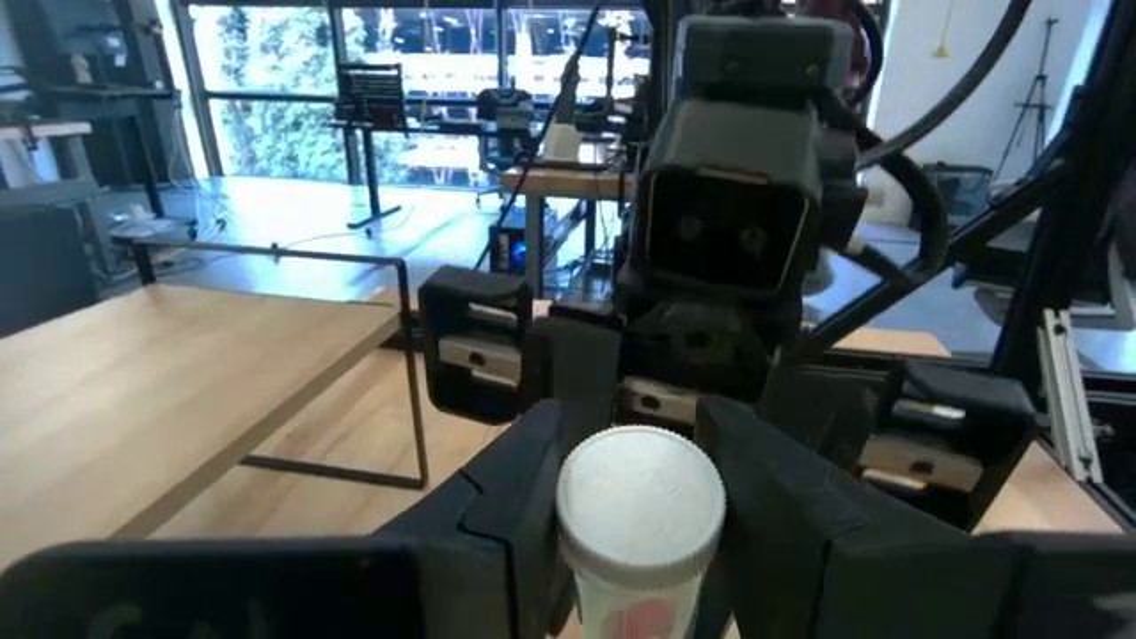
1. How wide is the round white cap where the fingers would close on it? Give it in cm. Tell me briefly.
Maybe 2.5 cm.
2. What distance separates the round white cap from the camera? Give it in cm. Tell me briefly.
Estimated at 8.7 cm.
